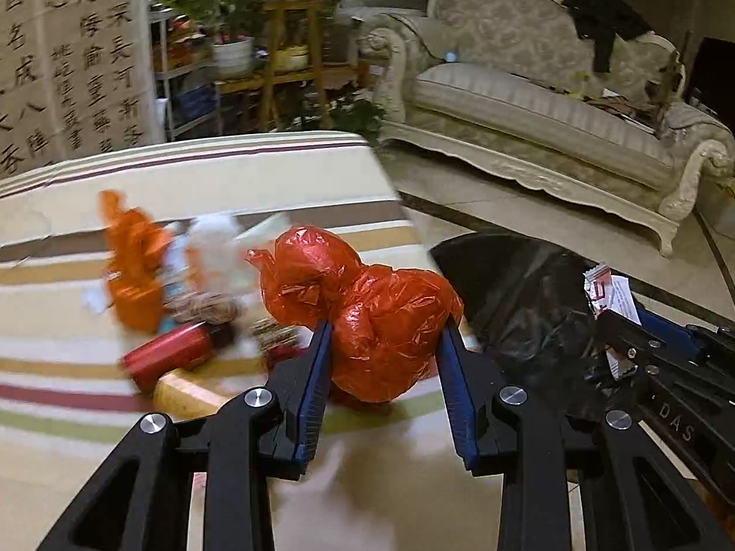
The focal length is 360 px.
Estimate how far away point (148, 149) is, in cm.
37.1
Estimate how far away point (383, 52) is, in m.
1.509
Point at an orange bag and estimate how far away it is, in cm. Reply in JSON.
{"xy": [387, 315], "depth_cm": 11.4}
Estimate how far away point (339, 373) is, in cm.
11.7
